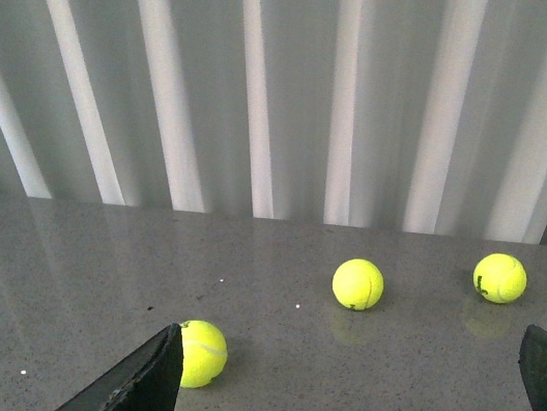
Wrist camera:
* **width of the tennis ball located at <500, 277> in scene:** 6.8 centimeters
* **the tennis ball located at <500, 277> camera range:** 55.2 centimeters
